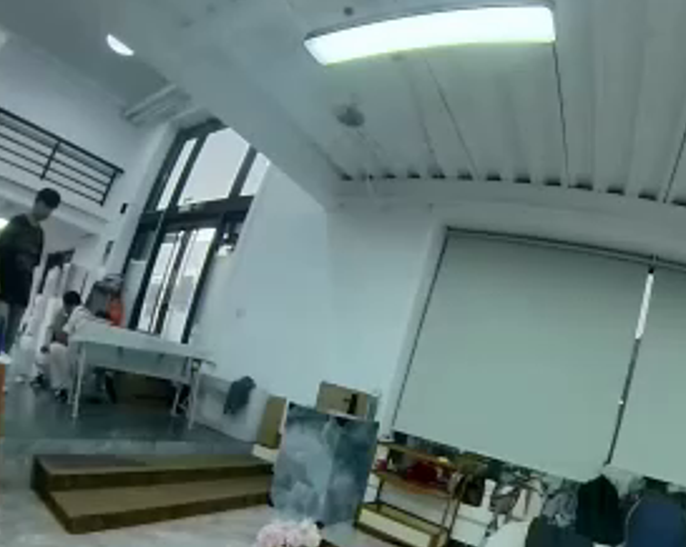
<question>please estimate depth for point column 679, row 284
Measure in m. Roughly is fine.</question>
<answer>2.0</answer>
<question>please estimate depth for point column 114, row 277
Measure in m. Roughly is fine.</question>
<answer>6.0</answer>
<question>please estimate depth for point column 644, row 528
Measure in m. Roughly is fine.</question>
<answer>1.4</answer>
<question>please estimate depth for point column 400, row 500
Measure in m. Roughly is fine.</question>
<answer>2.4</answer>
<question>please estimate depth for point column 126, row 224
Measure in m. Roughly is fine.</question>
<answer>6.5</answer>
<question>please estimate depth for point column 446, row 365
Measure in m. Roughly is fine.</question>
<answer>2.7</answer>
